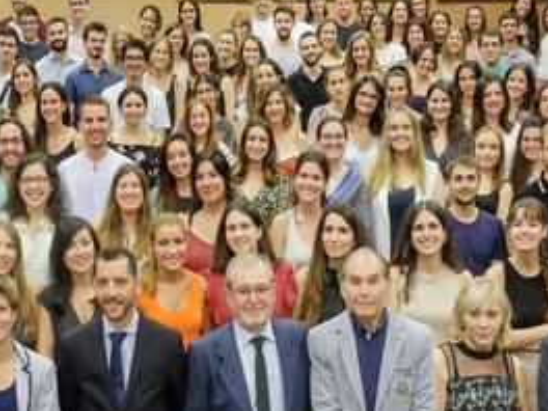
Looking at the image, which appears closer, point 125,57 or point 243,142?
point 243,142

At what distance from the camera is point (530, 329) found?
465 cm

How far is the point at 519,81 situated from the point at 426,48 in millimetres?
1180

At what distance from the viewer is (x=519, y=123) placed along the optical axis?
6843mm

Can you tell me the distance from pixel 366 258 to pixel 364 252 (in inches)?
1.5

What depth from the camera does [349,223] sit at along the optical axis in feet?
14.6

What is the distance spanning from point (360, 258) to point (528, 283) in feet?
3.91

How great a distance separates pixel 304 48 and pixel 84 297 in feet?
15.1

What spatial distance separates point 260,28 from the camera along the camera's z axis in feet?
35.2

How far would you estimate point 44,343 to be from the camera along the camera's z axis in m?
4.22

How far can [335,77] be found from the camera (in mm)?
7796

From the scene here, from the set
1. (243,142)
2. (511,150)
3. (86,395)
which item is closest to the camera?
(86,395)

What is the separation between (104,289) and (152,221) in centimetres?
110

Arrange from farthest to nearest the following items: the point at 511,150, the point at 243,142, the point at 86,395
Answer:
the point at 511,150, the point at 243,142, the point at 86,395

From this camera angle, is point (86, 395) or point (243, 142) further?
point (243, 142)

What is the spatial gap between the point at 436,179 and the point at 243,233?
176 centimetres

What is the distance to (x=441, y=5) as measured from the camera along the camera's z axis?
47.1 feet

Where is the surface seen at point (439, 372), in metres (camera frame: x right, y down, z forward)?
(0.60, 0.62, 3.98)

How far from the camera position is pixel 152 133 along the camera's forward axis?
6.66 meters

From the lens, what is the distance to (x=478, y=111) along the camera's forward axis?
7.17 m

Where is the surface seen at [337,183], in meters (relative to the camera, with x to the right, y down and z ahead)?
(0.34, -0.12, 5.86)

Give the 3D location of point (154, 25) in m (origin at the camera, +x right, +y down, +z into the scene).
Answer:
(-1.06, -1.58, 9.18)
